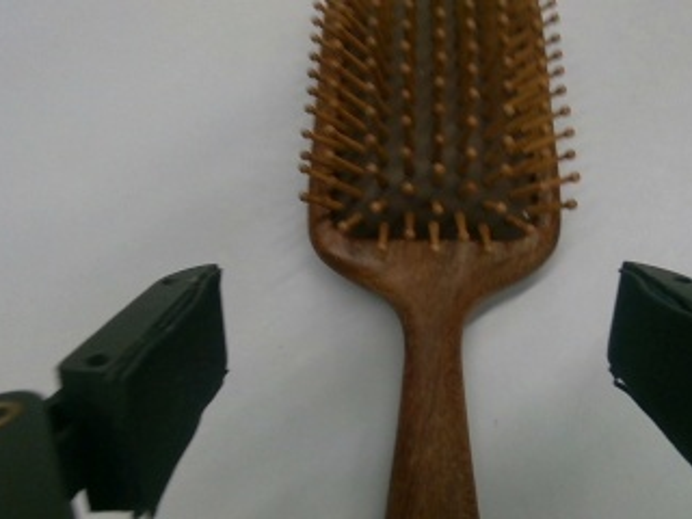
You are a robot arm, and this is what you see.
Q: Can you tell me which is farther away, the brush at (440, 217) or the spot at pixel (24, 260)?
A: The spot at pixel (24, 260), I'd say.
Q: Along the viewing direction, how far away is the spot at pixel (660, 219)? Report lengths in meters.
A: I'd estimate 0.158 meters.
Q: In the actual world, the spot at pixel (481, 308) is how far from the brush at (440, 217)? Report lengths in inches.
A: 1.4 inches
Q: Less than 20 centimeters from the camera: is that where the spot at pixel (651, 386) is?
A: Yes.
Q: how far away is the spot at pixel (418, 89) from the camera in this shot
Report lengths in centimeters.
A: Somewhere near 15.0 centimeters.
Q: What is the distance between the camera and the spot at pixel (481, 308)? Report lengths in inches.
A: 6.1 inches or so.
